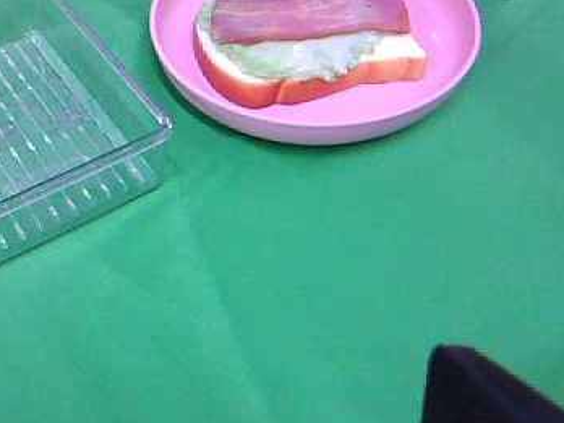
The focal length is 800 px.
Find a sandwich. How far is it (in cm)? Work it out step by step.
Pixel: (294, 33)
Edge pixels: (195, 47), (409, 16)
Size in the image = √((409 - 195)² + (47 - 16)²) = 216 px
Actual size ≈ 13.9 cm
Depth = focal length × actual size / size in the image = 800 × 13.9 / 216 = 51.5 cm
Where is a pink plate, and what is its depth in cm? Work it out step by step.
Pixel: (444, 17)
Edge pixels: (151, 32), (480, 32)
Size in the image = 480 - 151 = 329 px
Actual size ≈ 20.7 cm
Depth = focal length × actual size / size in the image = 800 × 20.7 / 329 = 50.3 cm
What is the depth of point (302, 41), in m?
0.508
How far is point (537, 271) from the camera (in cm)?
42.5
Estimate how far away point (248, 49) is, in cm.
50.6
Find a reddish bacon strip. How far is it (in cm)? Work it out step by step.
Pixel: (344, 8)
Edge pixels: (212, 19), (405, 7)
Size in the image = √((405 - 212)² + (19 - 7)²) = 193 px
Actual size ≈ 12.5 cm
Depth = focal length × actual size / size in the image = 800 × 12.5 / 193 = 51.8 cm
